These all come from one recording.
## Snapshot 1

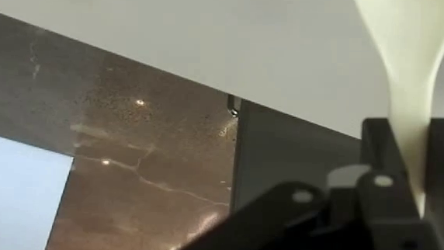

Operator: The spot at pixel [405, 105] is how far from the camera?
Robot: 15.6 centimetres
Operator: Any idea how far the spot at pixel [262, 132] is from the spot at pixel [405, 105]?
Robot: 80.7 centimetres
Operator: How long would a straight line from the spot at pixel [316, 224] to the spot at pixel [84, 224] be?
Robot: 256.4 centimetres
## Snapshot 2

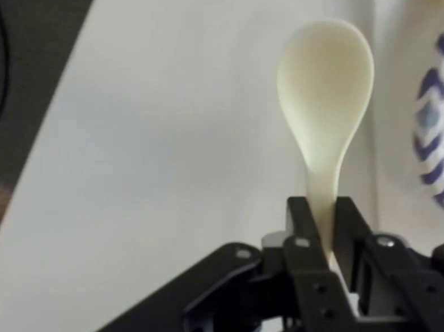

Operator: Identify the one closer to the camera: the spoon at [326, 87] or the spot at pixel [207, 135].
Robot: The spoon at [326, 87]
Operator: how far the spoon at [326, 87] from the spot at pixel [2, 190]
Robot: 102.5 centimetres
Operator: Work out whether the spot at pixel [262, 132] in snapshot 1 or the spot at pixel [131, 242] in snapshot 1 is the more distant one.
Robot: The spot at pixel [131, 242] in snapshot 1
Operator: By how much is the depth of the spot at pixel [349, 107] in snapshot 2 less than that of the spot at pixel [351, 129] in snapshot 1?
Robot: 21.7 centimetres
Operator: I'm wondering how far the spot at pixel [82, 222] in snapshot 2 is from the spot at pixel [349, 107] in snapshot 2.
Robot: 13.3 centimetres
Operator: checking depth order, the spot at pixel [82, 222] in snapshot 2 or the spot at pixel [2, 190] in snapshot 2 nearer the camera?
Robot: The spot at pixel [82, 222] in snapshot 2
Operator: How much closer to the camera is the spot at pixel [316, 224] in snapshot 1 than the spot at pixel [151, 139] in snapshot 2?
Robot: 7.6 centimetres
